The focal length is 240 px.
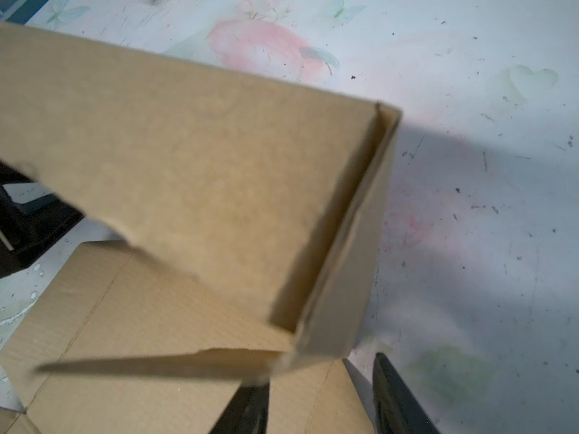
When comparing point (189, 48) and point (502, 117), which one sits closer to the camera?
point (502, 117)

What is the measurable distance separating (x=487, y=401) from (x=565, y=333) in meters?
0.061

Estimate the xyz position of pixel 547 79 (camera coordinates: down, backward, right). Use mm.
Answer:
(-106, -180, 211)

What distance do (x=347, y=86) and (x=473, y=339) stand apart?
0.720ft

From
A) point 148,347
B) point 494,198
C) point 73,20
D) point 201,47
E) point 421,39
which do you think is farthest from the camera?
point 73,20

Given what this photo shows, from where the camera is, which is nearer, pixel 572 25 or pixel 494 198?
pixel 494 198

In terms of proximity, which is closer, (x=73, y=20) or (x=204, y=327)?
(x=204, y=327)

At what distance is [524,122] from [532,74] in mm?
47

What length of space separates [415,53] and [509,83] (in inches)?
3.31

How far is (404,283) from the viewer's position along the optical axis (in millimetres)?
159

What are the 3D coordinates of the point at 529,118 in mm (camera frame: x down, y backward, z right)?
(-73, -173, 188)

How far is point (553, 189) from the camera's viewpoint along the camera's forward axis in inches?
5.96

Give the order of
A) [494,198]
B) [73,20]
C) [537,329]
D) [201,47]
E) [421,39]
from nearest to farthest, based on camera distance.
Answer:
[537,329] < [494,198] < [421,39] < [201,47] < [73,20]

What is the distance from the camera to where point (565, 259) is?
13.5cm

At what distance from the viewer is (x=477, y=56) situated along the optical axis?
8.10 inches

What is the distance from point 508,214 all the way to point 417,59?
156 mm

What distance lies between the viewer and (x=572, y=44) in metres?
0.185

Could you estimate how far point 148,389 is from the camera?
6.76 inches

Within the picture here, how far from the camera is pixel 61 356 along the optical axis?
208mm

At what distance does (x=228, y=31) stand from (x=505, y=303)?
1.246 feet

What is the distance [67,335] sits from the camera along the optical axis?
0.701 ft

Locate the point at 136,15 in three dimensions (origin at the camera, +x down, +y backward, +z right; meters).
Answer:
(-0.268, -0.389, -0.214)

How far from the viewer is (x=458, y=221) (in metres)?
0.162
